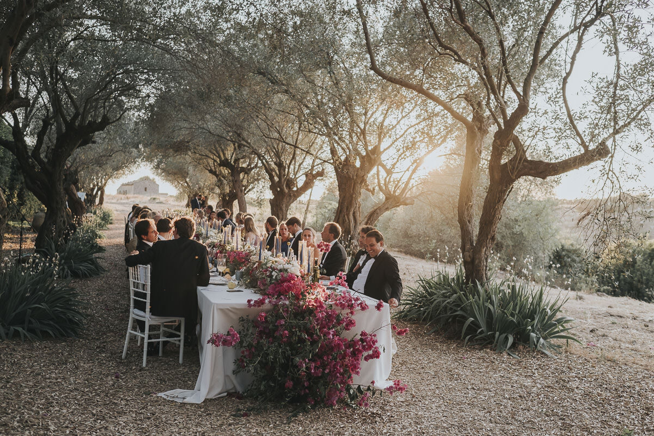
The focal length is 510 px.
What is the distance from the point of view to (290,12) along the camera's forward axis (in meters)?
9.12

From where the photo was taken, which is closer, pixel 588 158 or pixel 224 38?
pixel 588 158

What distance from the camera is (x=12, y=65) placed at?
8.72m

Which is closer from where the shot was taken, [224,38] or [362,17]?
[362,17]

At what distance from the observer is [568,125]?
308 inches

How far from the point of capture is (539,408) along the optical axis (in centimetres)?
523

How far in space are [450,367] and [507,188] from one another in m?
3.36

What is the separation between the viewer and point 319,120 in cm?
1300

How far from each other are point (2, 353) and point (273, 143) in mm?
14945

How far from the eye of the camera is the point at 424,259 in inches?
1046

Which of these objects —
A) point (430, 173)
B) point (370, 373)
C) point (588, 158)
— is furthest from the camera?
point (430, 173)

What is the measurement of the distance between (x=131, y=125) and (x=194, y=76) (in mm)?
13489

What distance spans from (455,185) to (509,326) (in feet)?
35.6

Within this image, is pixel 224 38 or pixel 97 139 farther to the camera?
pixel 97 139

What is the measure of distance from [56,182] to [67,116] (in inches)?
149

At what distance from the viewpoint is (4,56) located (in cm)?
717

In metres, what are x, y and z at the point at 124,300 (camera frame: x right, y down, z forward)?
(-3.77, 1.54, 9.56)

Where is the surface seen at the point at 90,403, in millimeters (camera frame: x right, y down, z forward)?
(-2108, 1651, 4578)

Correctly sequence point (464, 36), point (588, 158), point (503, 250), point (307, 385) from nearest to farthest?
point (307, 385)
point (588, 158)
point (464, 36)
point (503, 250)

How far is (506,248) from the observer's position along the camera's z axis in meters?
25.1

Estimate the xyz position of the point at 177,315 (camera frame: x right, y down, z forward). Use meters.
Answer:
(-1.71, 1.12, 5.90)

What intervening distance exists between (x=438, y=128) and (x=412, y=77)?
11.3 feet

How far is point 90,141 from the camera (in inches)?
563
